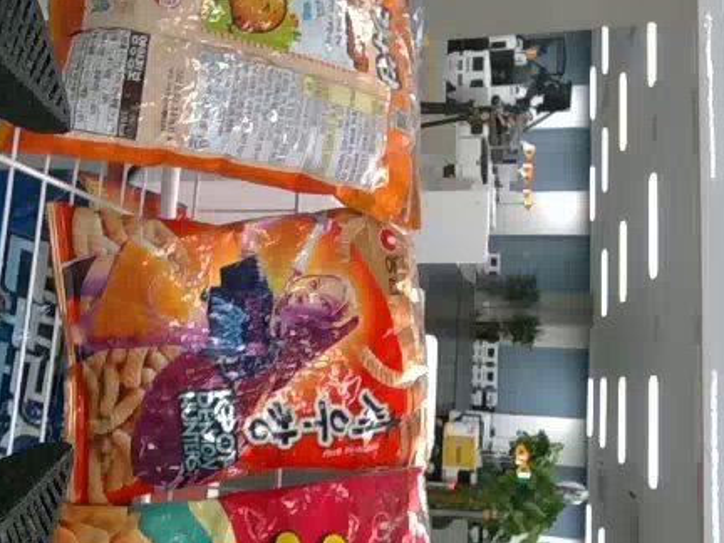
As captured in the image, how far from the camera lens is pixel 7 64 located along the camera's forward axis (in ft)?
0.42

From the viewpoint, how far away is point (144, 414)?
1.127 feet

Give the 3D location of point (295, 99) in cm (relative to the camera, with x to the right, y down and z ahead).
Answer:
(-3.7, -9.4, 36.3)

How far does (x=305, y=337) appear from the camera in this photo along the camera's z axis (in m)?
0.38

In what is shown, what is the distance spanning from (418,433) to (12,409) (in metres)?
0.25

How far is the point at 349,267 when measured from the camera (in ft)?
1.31

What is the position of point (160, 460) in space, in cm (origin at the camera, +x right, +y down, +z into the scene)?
(-10.9, 10.2, 34.9)

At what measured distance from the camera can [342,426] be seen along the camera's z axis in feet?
1.23

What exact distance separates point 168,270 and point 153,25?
125mm

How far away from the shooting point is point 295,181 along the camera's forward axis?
380 millimetres

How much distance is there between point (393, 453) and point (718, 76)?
0.29 m

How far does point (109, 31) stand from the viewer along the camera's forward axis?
1.067ft

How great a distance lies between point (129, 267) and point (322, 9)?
17.8 cm

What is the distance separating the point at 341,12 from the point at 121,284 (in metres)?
0.20

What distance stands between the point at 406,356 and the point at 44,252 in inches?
9.46

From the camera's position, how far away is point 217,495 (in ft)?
1.19

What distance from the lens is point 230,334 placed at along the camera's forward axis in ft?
1.17

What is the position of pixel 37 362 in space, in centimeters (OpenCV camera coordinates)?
(-20.5, 5.8, 40.6)
